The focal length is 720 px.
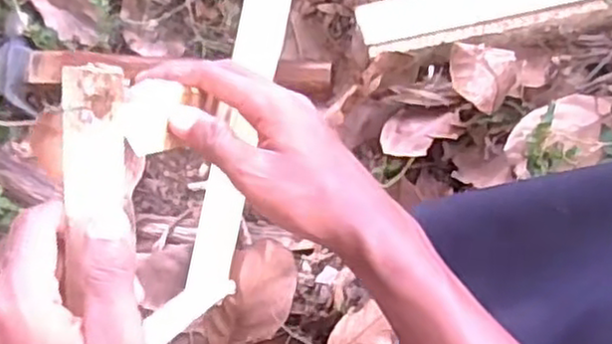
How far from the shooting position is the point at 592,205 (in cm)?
42.2

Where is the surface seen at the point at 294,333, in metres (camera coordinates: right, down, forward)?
(-0.008, 0.124, 0.551)

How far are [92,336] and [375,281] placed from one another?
132 mm

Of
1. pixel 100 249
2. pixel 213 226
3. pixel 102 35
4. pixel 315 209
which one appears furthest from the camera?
pixel 102 35

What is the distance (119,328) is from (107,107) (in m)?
0.10

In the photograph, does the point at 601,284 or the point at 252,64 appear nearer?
the point at 601,284

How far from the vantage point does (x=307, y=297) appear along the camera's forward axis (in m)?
0.56

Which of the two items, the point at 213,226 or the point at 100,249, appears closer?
the point at 100,249

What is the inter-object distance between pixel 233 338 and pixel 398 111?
0.22m

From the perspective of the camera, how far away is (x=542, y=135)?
501 millimetres

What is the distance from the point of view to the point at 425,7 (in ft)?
1.85

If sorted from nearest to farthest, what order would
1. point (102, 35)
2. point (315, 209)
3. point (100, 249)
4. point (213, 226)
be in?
point (100, 249), point (315, 209), point (213, 226), point (102, 35)

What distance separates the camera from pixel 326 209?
14.46 inches

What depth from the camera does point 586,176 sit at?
17.20 inches

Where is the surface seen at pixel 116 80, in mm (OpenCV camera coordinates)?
(-82, -40, 337)

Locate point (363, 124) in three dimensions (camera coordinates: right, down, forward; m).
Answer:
(0.048, -0.038, 0.585)

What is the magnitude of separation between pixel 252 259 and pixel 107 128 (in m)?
0.27

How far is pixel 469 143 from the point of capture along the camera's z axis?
56.4cm

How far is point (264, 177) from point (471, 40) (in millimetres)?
252

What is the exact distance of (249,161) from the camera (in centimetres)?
37.7

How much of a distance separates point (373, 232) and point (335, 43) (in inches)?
11.08

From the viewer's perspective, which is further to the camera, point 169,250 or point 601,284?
point 169,250

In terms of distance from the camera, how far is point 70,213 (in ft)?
1.15
